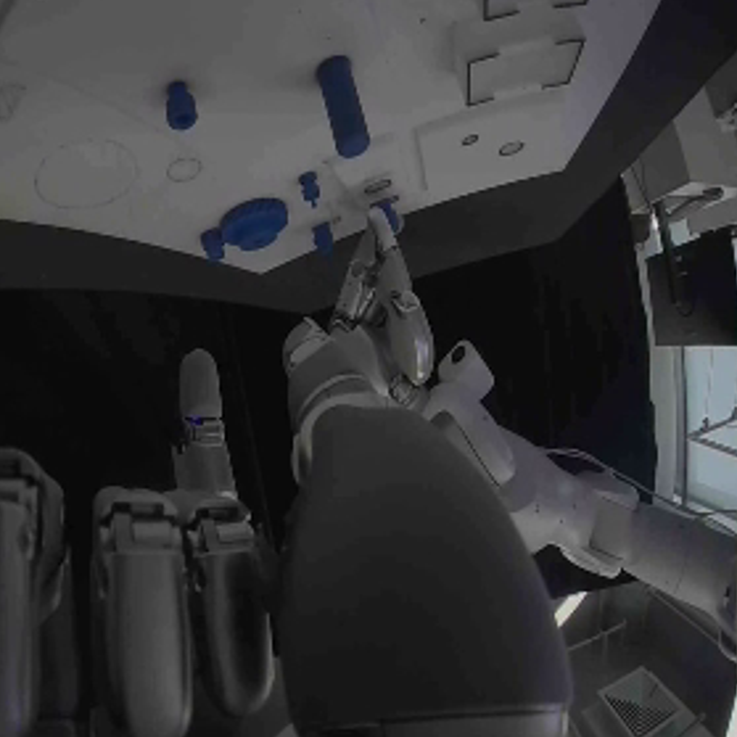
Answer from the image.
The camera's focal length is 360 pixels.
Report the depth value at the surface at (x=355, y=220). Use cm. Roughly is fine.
approximately 40 centimeters
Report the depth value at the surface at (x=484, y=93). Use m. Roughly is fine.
approximately 0.19 meters
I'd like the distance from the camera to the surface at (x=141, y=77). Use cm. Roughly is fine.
approximately 11 centimeters
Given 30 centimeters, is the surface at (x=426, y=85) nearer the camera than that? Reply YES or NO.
YES
